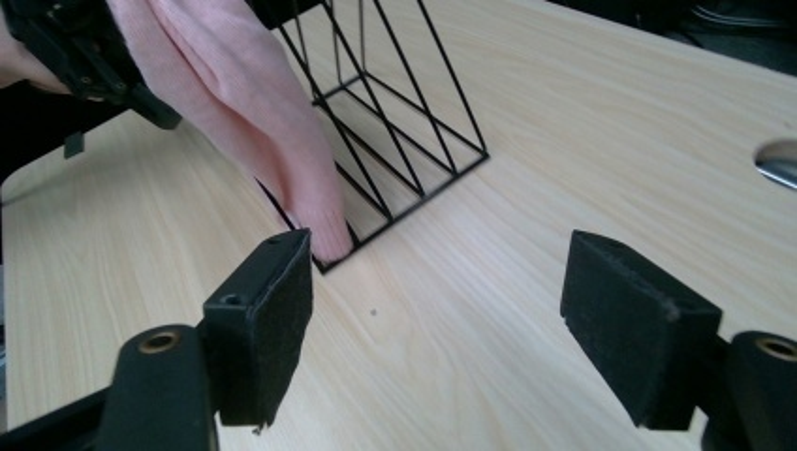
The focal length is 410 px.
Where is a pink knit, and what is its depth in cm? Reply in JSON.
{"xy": [209, 55], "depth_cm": 19.7}
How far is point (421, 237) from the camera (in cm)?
29.6
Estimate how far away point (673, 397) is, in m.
0.07
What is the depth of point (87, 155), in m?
0.46
